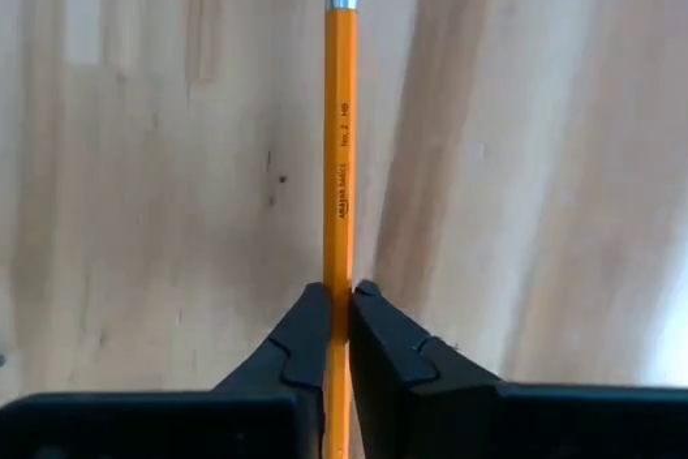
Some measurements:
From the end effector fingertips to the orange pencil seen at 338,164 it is 0.037 m.
